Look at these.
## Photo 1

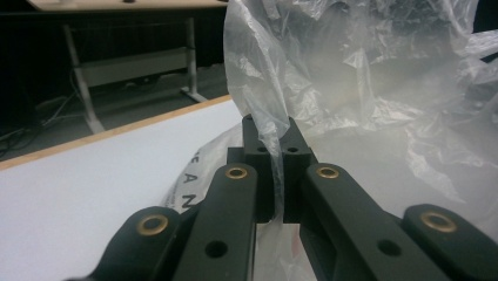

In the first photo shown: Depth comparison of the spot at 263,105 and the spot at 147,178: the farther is the spot at 147,178.
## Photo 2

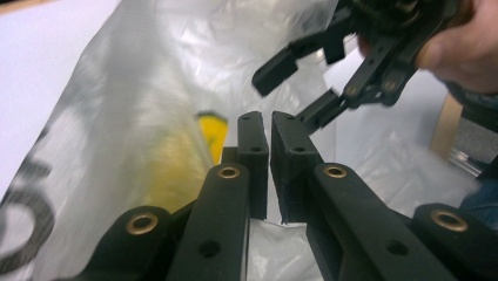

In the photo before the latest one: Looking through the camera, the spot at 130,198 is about 320 mm away.
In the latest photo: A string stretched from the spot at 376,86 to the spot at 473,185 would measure 238 mm.
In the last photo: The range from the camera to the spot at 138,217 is 61 mm.
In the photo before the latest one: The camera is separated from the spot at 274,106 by 113 mm.
